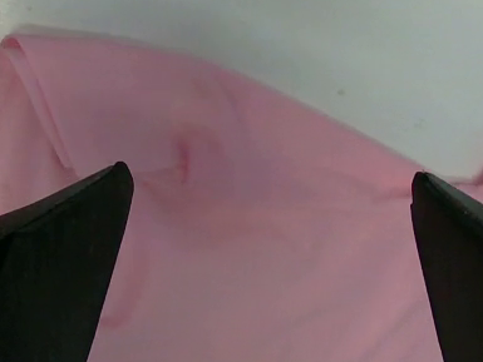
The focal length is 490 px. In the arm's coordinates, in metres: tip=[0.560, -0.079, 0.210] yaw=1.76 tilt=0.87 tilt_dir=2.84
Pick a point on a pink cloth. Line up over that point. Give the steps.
Pink cloth: at (267, 297)
Going straight down, the gripper lands at: (142, 112)
Error right in the image ≈ 0.091 m
Error up in the image ≈ -0.148 m
Image right, in the arm's axes = (cos(yaw), sin(yaw)) = (cos(1.76), sin(1.76)) = (-0.188, 0.982)
Image up, in the arm's axes = (-sin(yaw), cos(yaw)) = (-0.982, -0.188)
Move = error right · image right + error up · image up = 0.091 · (-0.188, 0.982) + (-0.148) · (-0.982, -0.188) = (0.128, 0.117) m
Target = tip + move = (0.560, -0.079) + (0.128, 0.117) = (0.688, 0.038) m
Length of the move = √(0.128² + 0.117²) = 0.173 m
Lined up before moving (within 0.02 m)? 0.173 ≥ 0.02, so no
